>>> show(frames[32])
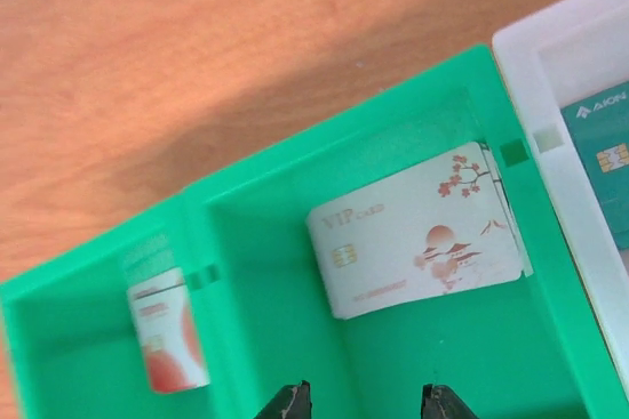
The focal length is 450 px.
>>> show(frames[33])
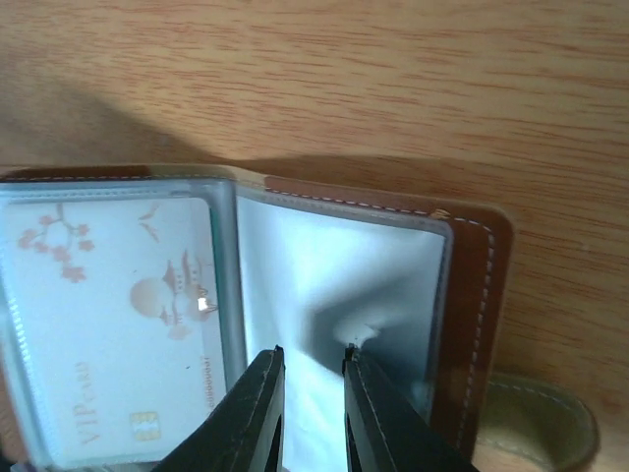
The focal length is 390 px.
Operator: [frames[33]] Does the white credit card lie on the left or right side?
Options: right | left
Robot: left
